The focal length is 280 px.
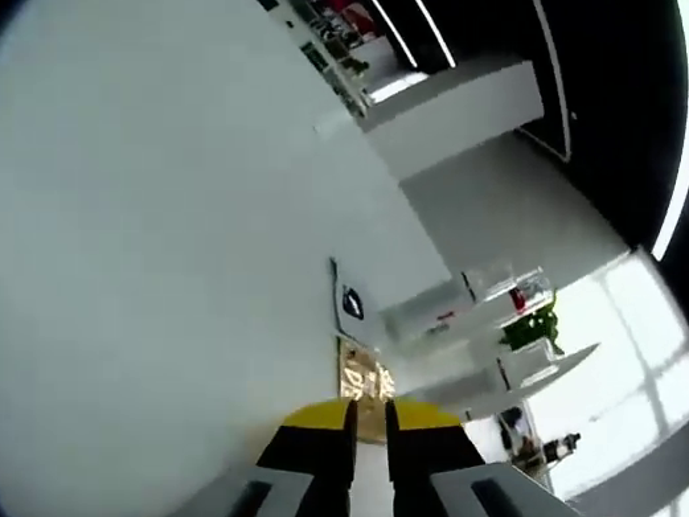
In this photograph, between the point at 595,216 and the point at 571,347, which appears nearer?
the point at 571,347

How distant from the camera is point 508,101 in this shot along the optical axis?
222.4 centimetres

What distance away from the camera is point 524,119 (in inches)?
93.63

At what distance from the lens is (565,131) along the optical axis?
201.9cm

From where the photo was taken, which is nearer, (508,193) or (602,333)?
(602,333)

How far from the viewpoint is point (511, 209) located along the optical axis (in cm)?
264.3

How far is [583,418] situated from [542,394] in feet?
1.49

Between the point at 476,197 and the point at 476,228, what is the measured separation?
0.45m

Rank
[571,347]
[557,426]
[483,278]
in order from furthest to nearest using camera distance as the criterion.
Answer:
1. [571,347]
2. [557,426]
3. [483,278]

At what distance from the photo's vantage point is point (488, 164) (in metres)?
3.12

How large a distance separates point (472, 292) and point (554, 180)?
3353mm

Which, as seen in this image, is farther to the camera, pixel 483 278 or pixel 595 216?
pixel 595 216

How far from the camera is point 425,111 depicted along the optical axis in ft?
7.79

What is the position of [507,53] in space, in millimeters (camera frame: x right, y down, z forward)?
(1725, -2317, 2086)

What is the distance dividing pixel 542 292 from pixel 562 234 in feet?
9.03

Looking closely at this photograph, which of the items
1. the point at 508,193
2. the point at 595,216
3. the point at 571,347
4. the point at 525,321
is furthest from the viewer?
the point at 508,193

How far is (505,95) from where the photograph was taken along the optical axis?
7.159 feet

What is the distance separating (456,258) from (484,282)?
2737 mm

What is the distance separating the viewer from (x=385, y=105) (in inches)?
103.04

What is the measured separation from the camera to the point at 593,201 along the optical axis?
2076mm

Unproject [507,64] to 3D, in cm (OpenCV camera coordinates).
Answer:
(159.4, -202.4, 198.4)

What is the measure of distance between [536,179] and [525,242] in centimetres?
92.1

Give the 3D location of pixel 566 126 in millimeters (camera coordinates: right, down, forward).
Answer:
(2226, -1405, 1955)
